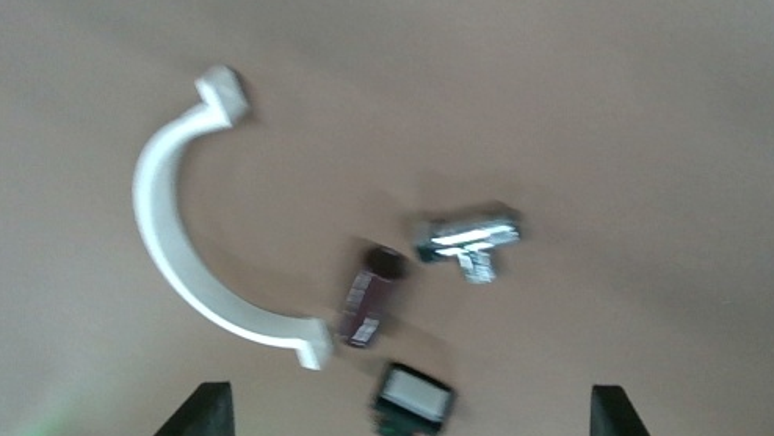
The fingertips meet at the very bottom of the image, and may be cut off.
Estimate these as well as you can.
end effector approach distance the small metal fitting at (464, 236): 18.3cm
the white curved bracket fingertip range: 24.0cm
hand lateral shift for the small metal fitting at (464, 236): Right 1.8cm
